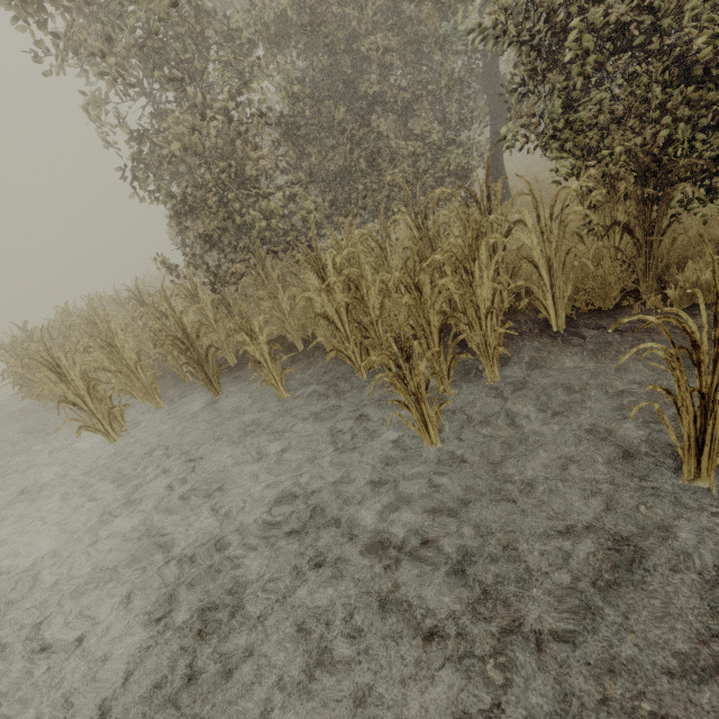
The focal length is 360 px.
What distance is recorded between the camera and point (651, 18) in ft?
10.5

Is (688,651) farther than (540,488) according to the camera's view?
No

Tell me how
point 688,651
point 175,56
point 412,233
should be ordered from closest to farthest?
point 688,651 < point 412,233 < point 175,56

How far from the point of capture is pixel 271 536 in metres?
2.93

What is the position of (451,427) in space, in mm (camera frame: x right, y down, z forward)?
(851, 631, 3340)

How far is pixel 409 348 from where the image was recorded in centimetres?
270

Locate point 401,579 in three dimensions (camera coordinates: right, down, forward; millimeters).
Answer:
(266, 1387, 2270)

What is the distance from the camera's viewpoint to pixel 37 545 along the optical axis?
3.95 m

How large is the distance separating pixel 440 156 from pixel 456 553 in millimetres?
9276

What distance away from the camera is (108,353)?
560 cm

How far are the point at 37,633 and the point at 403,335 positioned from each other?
12.3 ft

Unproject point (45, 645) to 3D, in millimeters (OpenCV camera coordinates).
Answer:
(-2405, 2190, 2754)

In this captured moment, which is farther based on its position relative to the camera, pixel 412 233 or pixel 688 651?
pixel 412 233

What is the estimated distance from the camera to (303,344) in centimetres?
668

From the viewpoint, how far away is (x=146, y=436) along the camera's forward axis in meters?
5.47

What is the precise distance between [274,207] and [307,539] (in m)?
5.96

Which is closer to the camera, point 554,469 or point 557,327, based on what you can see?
point 554,469

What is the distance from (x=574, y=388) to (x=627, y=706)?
2.26 meters

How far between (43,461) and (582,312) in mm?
8423

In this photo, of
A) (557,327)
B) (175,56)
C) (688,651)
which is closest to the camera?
(688,651)

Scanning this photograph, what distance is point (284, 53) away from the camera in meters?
7.40

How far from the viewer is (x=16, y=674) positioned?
261cm

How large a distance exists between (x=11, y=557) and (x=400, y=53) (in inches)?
418
